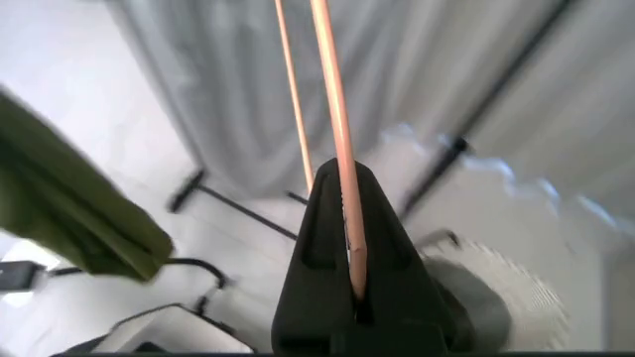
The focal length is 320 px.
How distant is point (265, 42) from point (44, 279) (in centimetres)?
113.2

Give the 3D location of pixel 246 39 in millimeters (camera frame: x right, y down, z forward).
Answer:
(-104, -208, 485)

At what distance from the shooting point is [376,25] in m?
0.555

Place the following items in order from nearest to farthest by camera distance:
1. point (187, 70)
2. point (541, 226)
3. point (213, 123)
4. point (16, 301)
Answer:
point (187, 70) < point (213, 123) < point (16, 301) < point (541, 226)

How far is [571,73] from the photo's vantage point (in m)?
0.911

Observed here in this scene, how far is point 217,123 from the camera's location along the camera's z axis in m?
0.620

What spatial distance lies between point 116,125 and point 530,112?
5.274ft

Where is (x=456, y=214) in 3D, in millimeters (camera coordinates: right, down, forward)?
(568, 156, 1276)

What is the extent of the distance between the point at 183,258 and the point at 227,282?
18.1cm

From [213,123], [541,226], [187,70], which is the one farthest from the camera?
[541,226]

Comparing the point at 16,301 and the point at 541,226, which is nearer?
the point at 16,301

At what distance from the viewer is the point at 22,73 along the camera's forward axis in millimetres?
1452

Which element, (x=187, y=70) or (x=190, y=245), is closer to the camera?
(x=187, y=70)

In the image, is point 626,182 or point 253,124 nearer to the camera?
point 253,124

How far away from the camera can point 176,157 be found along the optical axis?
4.311ft

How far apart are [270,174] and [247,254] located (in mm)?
436

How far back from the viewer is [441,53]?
1.025m

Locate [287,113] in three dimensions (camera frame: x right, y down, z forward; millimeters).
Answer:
(-59, -133, 680)

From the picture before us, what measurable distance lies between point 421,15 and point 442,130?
0.487m

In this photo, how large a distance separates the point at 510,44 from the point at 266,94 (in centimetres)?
76.4

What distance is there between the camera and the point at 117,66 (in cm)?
151.1

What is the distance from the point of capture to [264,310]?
1064mm

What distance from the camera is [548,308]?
741 mm
